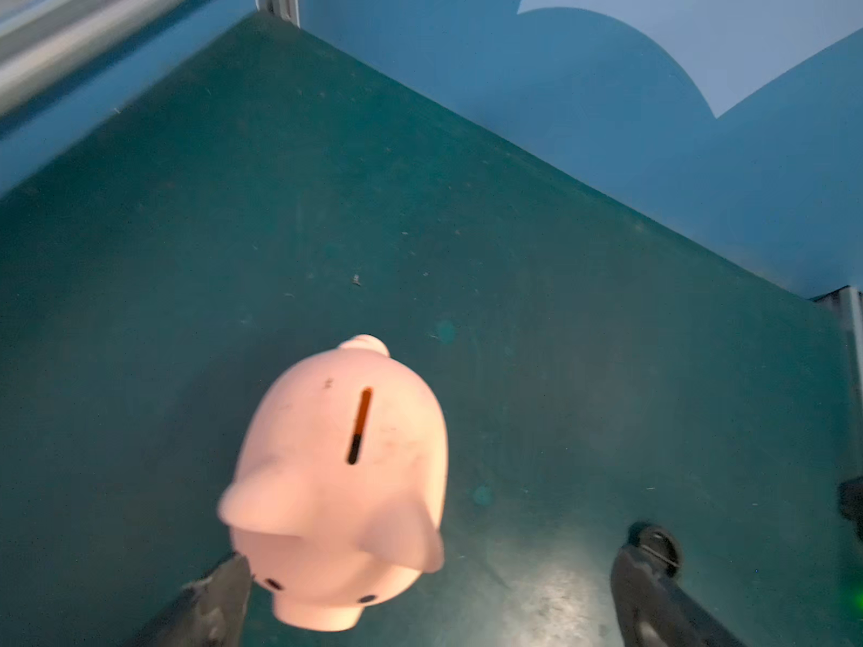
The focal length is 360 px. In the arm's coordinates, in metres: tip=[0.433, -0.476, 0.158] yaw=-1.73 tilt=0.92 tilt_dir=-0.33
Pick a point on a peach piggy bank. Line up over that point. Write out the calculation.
Peach piggy bank: pixel (331, 506)
Spot straight below the gripper: (405, 534)
Error right in the image: about -0.028 m
Error up in the image: about 0.009 m
Image right, in the arm's axes = (cos(yaw), sin(yaw)) = (cos(-1.73), sin(-1.73)) = (-0.159, -0.987)
Image up, in the arm's axes = (-sin(yaw), cos(yaw)) = (0.987, -0.159)
Move = error right * image right + error up * image up = -0.028 * (-0.159, -0.987) + 0.009 * (0.987, -0.159) = (0.013, 0.026) m
Target = tip + move = (0.433, -0.476) + (0.013, 0.026) = (0.446, -0.450) m
Length of the move = sqrt(0.013^2 + 0.026^2) = 0.029 m
Lined up already (within 0.02 m)? 0.029 >= 0.02, so no
